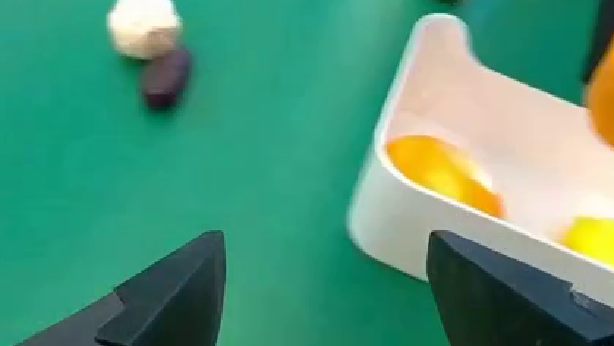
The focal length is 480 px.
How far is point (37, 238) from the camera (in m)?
0.247
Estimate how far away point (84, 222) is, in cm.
25.7
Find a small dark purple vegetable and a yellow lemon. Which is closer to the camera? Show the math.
Small dark purple vegetable: at (166, 75), depth ≈ 30.0 cm
Yellow lemon: at (605, 239), depth ≈ 25.7 cm
Compare the depths: 25.7 < 30.0
Closer to the camera: yellow lemon
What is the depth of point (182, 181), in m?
0.282
